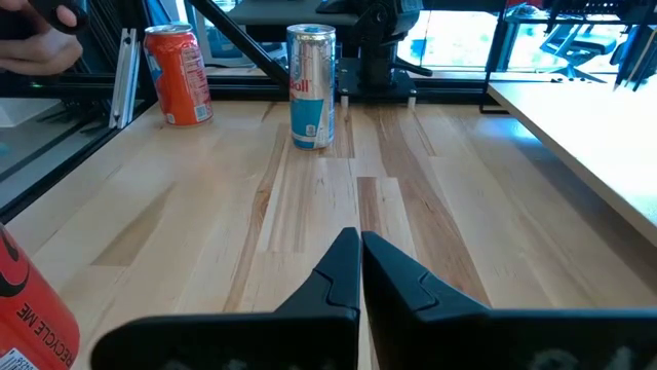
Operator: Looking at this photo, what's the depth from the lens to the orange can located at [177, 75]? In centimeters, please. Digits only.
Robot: 41.1
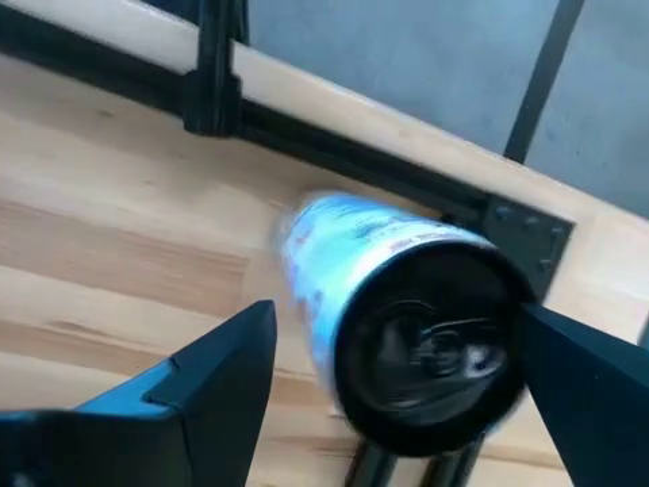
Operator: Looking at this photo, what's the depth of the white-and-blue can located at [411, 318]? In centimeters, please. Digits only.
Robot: 11.0
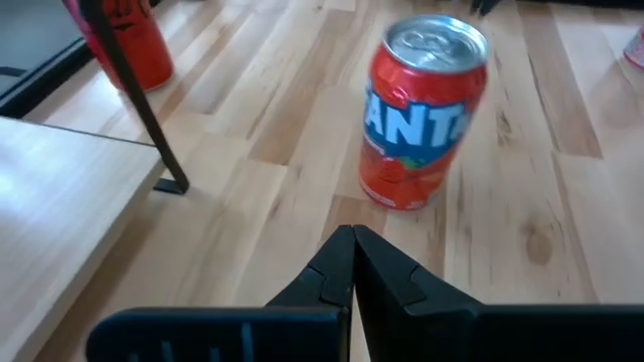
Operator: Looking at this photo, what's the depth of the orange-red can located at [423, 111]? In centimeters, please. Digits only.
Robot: 17.2
